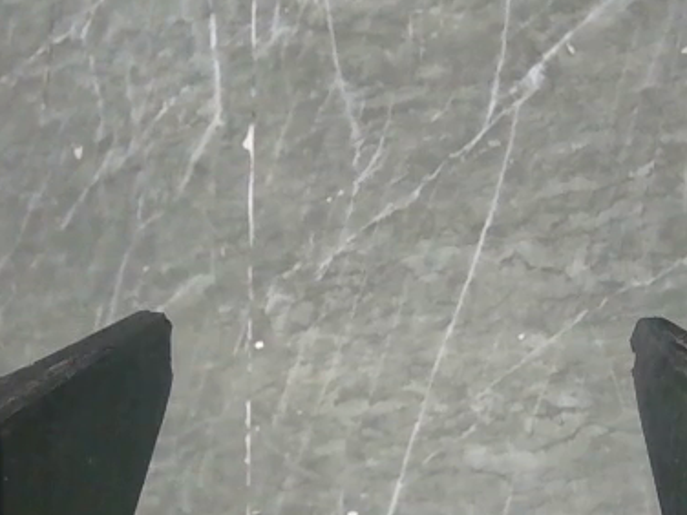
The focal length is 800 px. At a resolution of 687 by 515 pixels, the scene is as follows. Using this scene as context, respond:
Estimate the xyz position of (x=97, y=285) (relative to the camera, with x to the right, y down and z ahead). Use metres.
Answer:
(-0.204, 0.023, 0.691)

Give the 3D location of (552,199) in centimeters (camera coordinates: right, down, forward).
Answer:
(14.2, -3.9, 52.5)

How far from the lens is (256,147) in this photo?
639mm

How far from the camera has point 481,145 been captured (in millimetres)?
553

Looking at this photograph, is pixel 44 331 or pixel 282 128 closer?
pixel 282 128

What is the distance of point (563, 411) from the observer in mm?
502

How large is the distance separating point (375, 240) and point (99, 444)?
463mm

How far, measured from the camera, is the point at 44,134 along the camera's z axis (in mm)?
746

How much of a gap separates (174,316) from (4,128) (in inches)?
10.80

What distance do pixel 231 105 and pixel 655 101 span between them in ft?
1.097

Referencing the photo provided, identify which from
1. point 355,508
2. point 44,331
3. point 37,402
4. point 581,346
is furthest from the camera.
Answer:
point 44,331

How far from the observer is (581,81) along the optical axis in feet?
1.731

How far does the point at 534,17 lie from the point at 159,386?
0.476 m

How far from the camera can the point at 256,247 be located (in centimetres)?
62.5

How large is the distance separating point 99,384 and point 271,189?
51.0cm

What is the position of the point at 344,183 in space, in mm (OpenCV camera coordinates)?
(2, -56, 599)

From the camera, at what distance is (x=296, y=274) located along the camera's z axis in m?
0.605

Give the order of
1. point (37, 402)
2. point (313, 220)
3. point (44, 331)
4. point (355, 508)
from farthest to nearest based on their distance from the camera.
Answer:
1. point (44, 331)
2. point (313, 220)
3. point (355, 508)
4. point (37, 402)

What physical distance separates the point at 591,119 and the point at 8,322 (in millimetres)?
526

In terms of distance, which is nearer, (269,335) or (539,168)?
(539,168)

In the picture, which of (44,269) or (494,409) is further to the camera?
(44,269)

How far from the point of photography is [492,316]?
53.3 centimetres

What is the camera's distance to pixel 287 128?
0.628 meters
